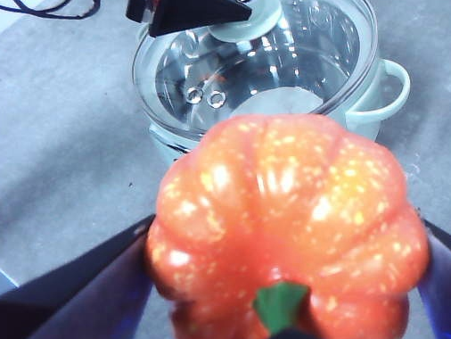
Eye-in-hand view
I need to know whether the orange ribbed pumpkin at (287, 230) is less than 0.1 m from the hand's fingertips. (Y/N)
Y
